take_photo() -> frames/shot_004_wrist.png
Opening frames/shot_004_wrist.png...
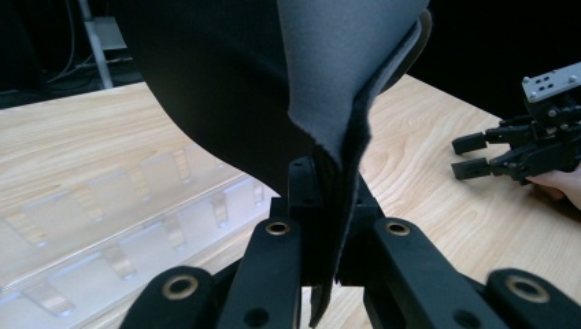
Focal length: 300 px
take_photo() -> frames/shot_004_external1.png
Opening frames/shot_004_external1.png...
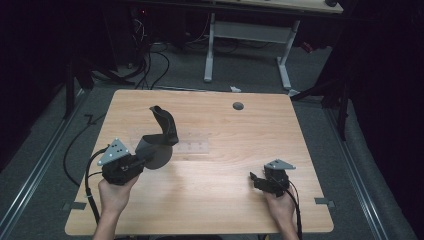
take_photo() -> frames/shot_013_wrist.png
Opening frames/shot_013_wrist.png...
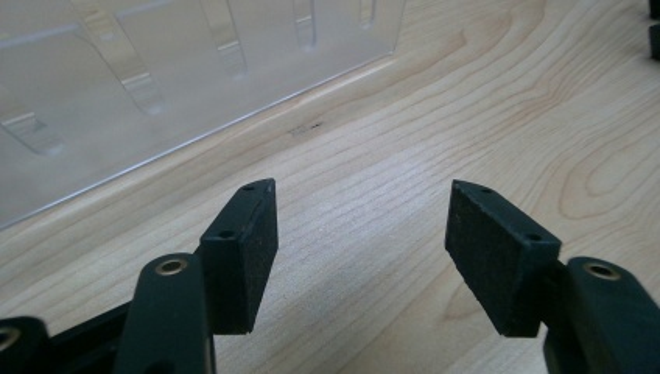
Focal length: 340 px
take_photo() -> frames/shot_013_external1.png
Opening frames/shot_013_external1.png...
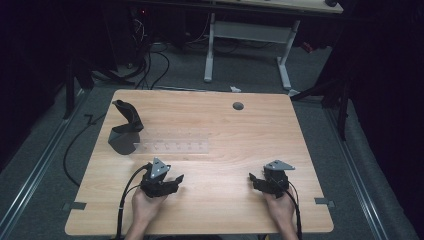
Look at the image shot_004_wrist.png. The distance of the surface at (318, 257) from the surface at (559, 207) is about 51.8 cm.
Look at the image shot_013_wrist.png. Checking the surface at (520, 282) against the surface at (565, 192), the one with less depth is the surface at (520, 282).
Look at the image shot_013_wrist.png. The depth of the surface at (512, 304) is 7.6 cm.
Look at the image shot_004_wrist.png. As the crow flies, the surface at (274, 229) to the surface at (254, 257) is 1.3 cm.
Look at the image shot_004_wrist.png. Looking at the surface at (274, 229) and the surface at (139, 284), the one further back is the surface at (139, 284).
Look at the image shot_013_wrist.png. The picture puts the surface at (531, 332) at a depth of 7.7 cm.
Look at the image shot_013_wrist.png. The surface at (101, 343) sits 6.5 cm from the camera.
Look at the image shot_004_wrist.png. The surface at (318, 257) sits 8.4 cm from the camera.
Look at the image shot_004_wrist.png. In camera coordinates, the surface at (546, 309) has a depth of 5.1 cm.
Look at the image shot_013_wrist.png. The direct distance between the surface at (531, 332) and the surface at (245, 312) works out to 6.6 cm.
